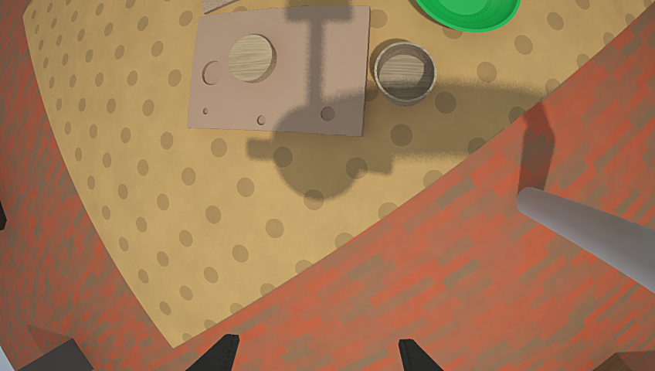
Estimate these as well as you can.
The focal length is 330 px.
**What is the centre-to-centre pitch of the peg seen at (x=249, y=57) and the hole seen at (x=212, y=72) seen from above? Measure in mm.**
57

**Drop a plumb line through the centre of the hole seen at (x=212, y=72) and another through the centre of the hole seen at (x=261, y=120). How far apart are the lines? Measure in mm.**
89

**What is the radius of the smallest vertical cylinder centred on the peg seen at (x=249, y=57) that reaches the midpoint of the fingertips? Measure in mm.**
227

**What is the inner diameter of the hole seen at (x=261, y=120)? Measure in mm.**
11

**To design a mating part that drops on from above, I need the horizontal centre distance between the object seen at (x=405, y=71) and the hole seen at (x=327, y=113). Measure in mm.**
89

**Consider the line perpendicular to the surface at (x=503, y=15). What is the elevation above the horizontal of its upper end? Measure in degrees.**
39

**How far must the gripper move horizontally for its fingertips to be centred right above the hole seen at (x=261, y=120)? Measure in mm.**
166

